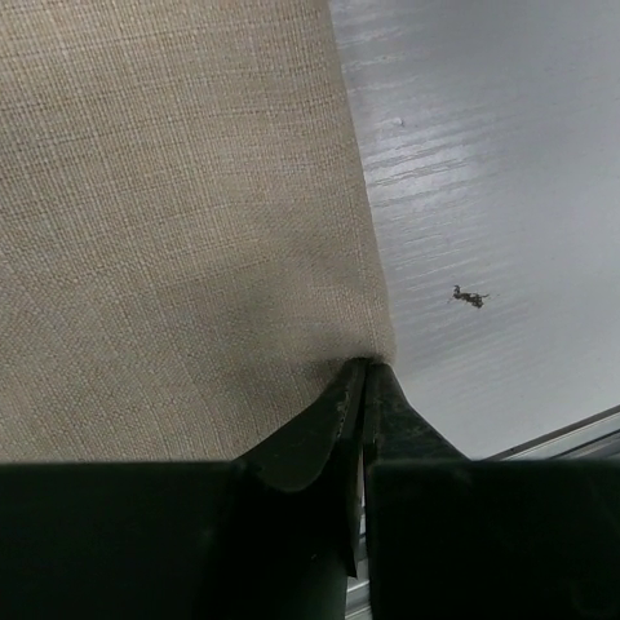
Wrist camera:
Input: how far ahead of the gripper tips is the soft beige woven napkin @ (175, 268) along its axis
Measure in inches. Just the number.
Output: 0.2
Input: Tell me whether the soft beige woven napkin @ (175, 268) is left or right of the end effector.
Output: left
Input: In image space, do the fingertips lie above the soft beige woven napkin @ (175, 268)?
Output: no
